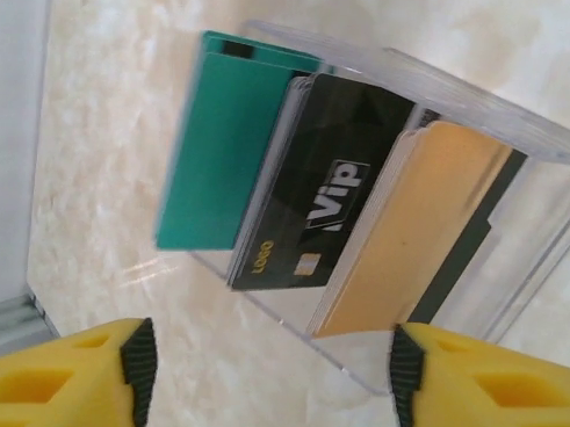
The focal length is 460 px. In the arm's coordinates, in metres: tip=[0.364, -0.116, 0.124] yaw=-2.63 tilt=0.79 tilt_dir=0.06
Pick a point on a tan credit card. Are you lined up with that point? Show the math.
Tan credit card: at (454, 164)
Where the gripper would land if it went straight down: (452, 245)
Error right in the image ≈ 0.006 m
Error up in the image ≈ 0.031 m
Image right, in the arm's axes = (cos(yaw), sin(yaw)) = (cos(-2.63), sin(-2.63)) = (-0.872, -0.490)
Image up, in the arm's axes = (-sin(yaw), cos(yaw)) = (0.490, -0.872)
Move = error right * image right + error up * image up = 0.006 * (-0.872, -0.490) + 0.031 * (0.490, -0.872) = (0.010, -0.030) m
New position = tip + move = (0.364, -0.116) + (0.010, -0.030) = (0.374, -0.146) m
Distance to move = sqrt(0.010^2 + (-0.030)^2) = 0.032 m
Lined up (within 0.02 m)? 0.032 >= 0.02, so no
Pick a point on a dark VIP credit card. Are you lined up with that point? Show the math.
Dark VIP credit card: at (351, 123)
Where the gripper would land if it went straight down: (452, 245)
Error right in the image ≈ -0.025 m
Error up in the image ≈ 0.044 m
Image right, in the arm's axes = (cos(yaw), sin(yaw)) = (cos(-2.63), sin(-2.63)) = (-0.872, -0.490)
Image up, in the arm's axes = (-sin(yaw), cos(yaw)) = (0.490, -0.872)
Move = error right * image right + error up * image up = -0.025 * (-0.872, -0.490) + 0.044 * (0.490, -0.872) = (0.043, -0.026) m
New position = tip + move = (0.364, -0.116) + (0.043, -0.026) = (0.407, -0.142) m
Distance to move = sqrt(0.043^2 + (-0.026)^2) = 0.050 m
Lined up (within 0.02 m)? 0.050 >= 0.02, so no
